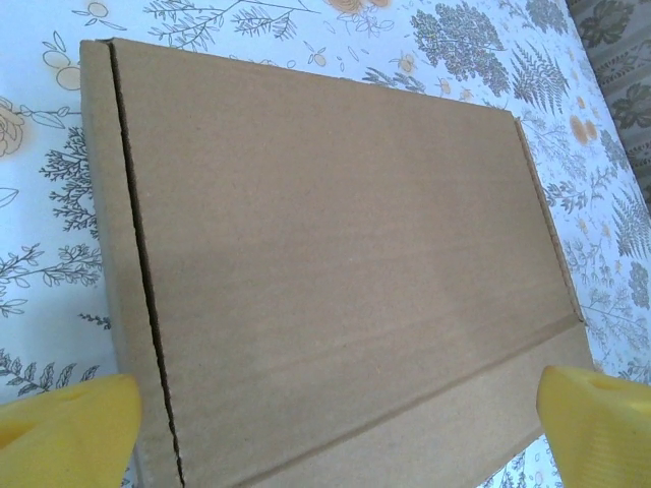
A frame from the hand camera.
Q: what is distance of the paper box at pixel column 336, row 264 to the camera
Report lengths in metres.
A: 0.169 m
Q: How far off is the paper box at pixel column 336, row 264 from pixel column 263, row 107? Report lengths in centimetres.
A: 7.4 cm
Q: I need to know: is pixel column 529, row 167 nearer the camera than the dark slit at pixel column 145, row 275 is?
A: nope
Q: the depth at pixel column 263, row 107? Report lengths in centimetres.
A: 16.9 cm
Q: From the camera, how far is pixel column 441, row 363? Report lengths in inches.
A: 7.4 in
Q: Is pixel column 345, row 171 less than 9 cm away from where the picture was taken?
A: nope
